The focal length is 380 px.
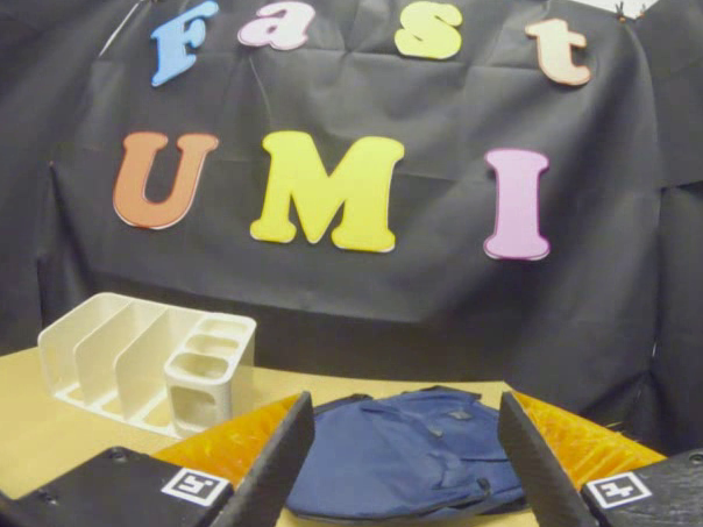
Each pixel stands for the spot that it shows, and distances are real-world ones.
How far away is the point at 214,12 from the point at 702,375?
1.95 m

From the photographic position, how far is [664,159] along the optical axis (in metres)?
0.79

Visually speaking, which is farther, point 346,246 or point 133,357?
point 346,246

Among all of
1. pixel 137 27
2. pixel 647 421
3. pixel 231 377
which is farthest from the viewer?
pixel 137 27

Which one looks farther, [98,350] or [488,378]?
[488,378]

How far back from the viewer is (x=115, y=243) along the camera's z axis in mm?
952

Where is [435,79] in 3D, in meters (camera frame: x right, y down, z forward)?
(0.217, -0.577, 0.926)

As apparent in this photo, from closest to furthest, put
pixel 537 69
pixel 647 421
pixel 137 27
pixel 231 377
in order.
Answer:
pixel 231 377
pixel 647 421
pixel 537 69
pixel 137 27

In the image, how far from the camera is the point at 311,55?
3.141ft

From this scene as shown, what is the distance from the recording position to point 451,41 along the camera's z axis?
36.81 inches

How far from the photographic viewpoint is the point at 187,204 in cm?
95.5

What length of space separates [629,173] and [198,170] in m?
1.20

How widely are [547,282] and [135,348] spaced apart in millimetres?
907

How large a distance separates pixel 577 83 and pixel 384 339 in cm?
100.2

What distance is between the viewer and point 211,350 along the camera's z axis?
60.6 centimetres

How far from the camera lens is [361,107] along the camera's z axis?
3.075ft

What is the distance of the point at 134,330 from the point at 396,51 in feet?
3.44

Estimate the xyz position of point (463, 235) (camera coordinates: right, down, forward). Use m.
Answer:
(0.266, -0.077, 0.880)

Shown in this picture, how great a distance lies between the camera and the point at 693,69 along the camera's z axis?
0.61 meters

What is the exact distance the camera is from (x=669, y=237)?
779 millimetres

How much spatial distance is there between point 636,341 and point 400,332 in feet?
2.17

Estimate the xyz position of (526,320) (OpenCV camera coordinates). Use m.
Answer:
(0.429, 0.161, 0.865)
